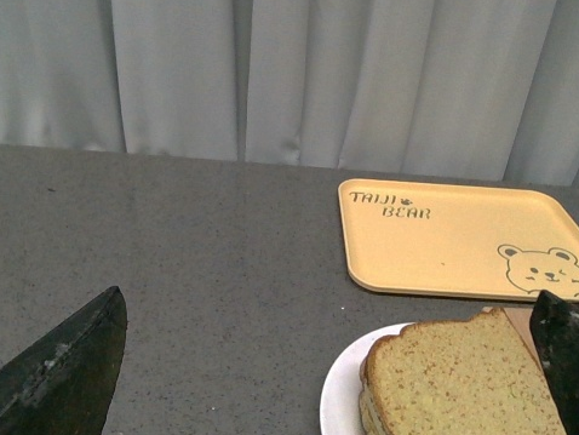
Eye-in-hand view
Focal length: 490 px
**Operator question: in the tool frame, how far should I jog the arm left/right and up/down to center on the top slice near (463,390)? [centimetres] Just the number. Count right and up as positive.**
[11.7, -20.5]

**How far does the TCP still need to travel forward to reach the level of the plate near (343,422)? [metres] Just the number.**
0.155

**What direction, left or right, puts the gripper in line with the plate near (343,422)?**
right

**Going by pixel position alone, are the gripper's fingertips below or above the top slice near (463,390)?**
above

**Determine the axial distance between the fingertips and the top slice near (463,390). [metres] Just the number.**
0.150

